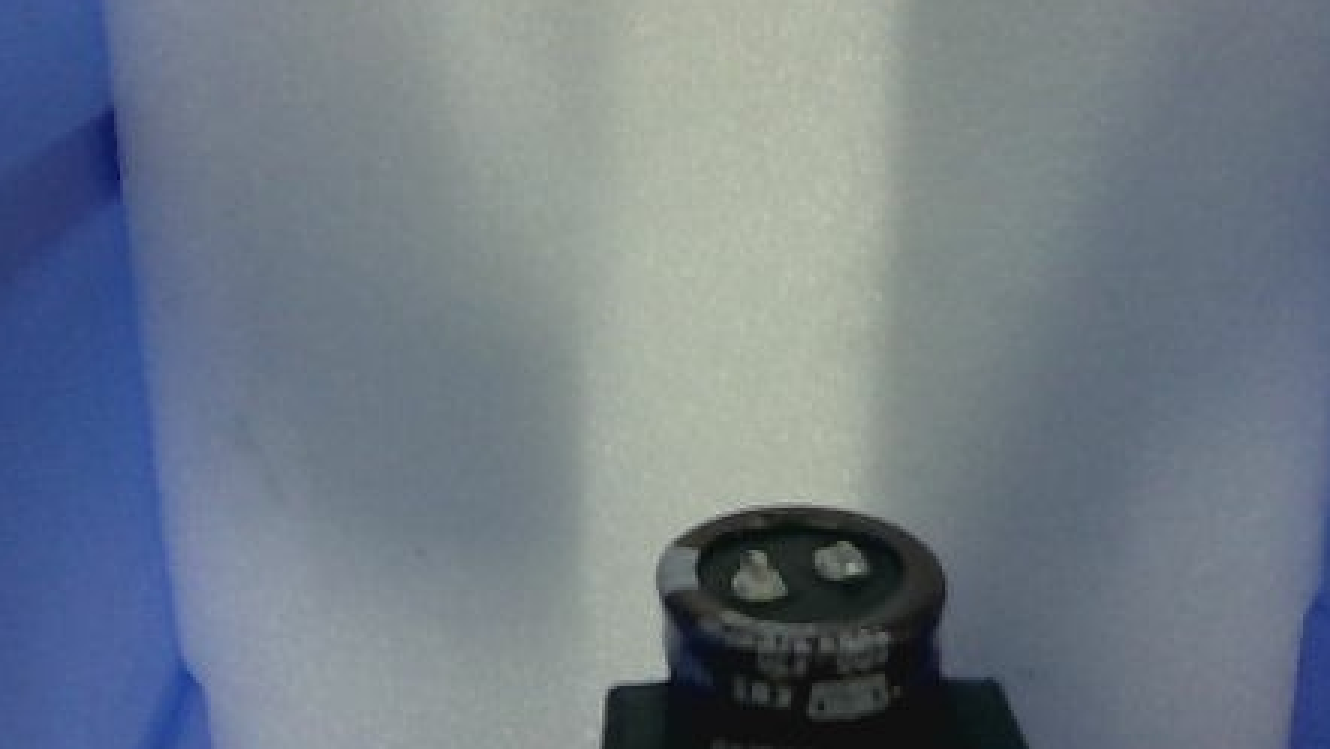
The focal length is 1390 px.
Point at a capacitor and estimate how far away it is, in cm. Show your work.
Location: (801, 612)
Opposite edges: (675, 741), (928, 741)
Apparent span = 928 − 675 = 253 px
True span ≈ 2.6 cm
Depth = focal length × true span / apparent span = 1390 × 2.6 / 253 = 14.3 cm
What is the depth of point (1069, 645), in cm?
23.4
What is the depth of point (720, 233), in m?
0.21
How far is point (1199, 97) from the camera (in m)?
0.21
